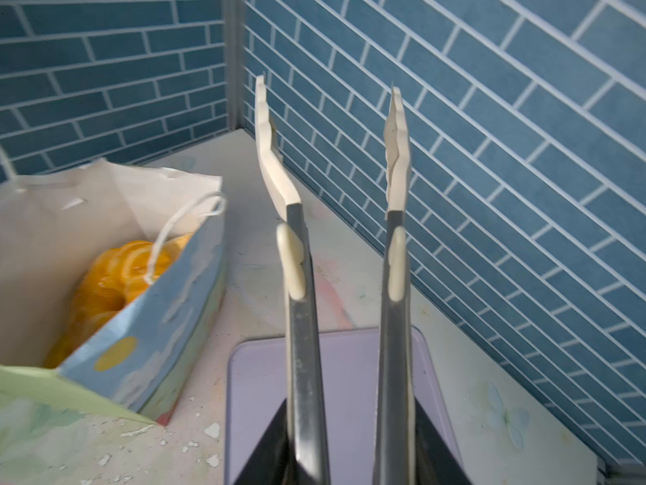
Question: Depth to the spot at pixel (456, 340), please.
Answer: That's 58.1 cm.

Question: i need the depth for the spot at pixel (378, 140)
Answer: I'd say 54.3 cm.

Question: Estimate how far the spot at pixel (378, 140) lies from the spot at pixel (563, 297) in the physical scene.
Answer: I get 42.4 cm.

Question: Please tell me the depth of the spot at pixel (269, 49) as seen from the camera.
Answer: It's about 62.9 cm away.

